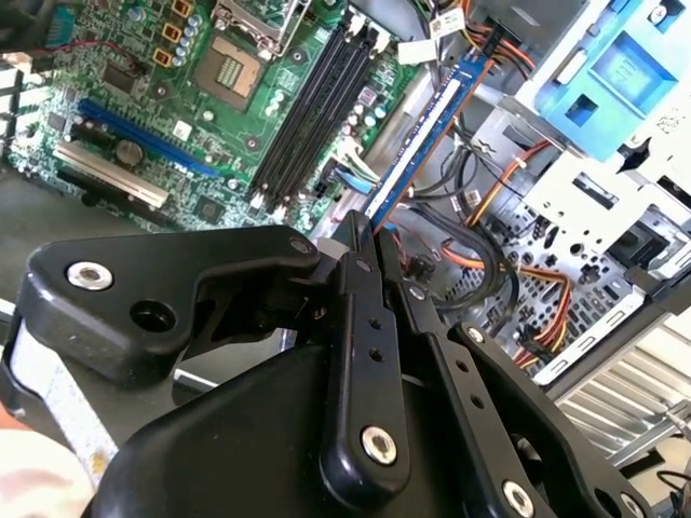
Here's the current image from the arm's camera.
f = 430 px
the point at (32, 60) depth value = 29cm
the point at (324, 403) vs the point at (428, 360) farther = The point at (428, 360)
camera-to-point at (346, 83) distance = 32cm
closer to camera (the point at (139, 417) vs the point at (538, 368)) = The point at (139, 417)
camera-to-point at (37, 66) distance = 30cm
